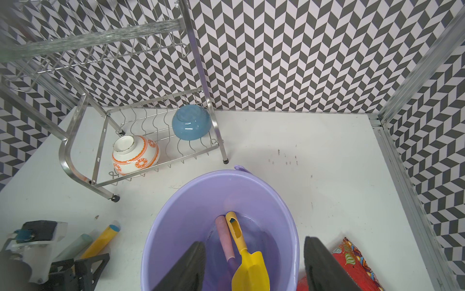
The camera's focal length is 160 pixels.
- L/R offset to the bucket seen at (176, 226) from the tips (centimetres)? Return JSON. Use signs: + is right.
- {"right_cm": -11}
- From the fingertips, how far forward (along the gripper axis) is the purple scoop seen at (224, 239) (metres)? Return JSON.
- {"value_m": 0.16}
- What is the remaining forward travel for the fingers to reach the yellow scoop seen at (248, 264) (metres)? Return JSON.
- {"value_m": 0.11}
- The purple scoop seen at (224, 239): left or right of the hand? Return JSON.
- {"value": "left"}
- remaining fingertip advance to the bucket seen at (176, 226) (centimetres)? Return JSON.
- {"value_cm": 12}
